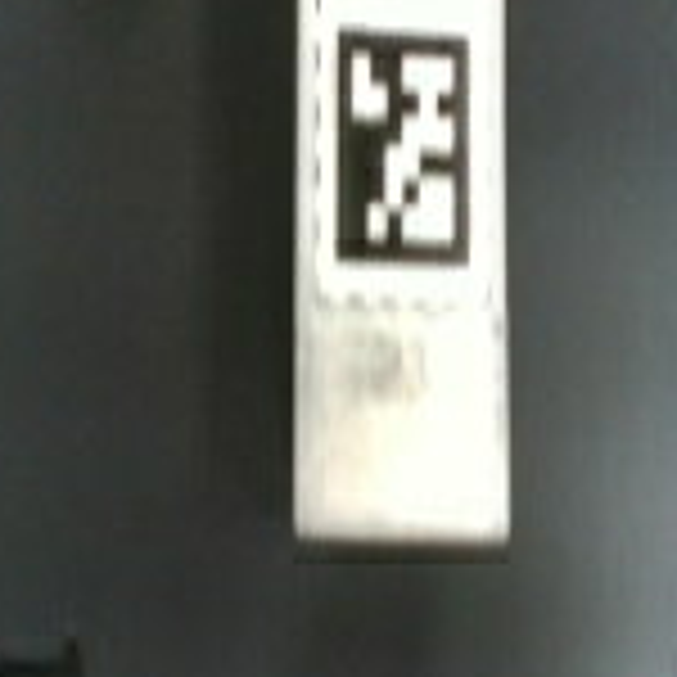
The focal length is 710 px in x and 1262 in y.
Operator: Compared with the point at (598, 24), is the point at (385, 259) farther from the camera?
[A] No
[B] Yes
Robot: A
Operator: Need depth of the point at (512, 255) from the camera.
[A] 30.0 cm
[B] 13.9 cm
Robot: B
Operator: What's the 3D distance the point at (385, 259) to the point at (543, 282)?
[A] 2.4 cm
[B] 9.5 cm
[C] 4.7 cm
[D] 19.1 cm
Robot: C
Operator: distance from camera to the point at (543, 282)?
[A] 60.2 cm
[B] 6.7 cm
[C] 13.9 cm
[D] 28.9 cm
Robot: C
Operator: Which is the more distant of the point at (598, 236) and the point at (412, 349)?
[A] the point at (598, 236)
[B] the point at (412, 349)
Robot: A
